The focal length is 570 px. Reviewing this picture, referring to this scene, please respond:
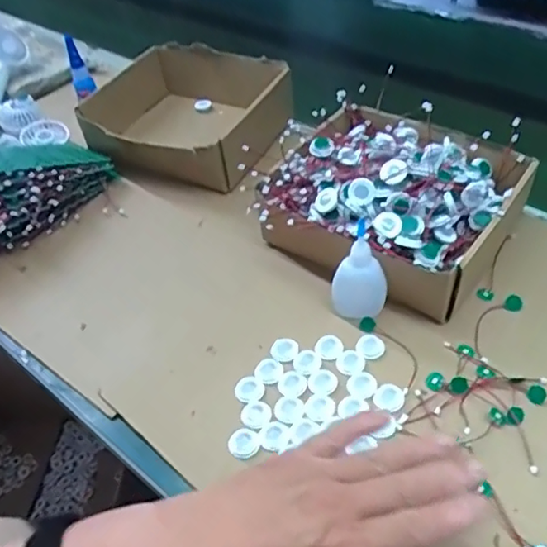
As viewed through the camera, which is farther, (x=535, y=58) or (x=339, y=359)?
(x=535, y=58)

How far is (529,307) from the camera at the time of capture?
50.3 centimetres

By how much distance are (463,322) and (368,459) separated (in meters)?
0.20

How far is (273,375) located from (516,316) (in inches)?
8.67

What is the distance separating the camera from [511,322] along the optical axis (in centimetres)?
49.5

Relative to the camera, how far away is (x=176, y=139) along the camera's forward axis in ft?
2.43

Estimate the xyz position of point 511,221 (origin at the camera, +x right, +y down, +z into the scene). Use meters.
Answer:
(0.237, -0.052, 0.566)

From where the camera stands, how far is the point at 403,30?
3.368 ft

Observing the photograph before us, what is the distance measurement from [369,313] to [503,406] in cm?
12.9

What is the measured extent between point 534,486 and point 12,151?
2.195 feet

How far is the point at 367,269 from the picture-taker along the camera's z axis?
0.47m

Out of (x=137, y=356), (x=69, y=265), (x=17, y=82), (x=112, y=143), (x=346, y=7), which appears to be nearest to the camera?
(x=137, y=356)

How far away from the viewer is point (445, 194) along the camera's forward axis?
0.48 metres

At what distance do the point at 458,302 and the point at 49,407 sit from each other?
3.553 ft

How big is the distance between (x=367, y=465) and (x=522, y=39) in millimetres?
787

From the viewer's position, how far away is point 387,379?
458mm

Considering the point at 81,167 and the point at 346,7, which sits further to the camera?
the point at 346,7

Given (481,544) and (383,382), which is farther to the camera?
(383,382)

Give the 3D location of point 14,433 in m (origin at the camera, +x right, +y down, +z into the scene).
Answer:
(-0.578, 0.357, 1.268)

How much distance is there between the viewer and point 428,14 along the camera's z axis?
94.7 cm

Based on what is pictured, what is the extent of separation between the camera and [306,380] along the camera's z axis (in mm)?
465

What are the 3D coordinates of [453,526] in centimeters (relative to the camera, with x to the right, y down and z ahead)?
(10.2, 14.4, 32.3)

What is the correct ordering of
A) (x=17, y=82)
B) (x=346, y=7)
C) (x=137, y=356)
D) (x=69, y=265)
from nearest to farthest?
(x=137, y=356), (x=69, y=265), (x=17, y=82), (x=346, y=7)
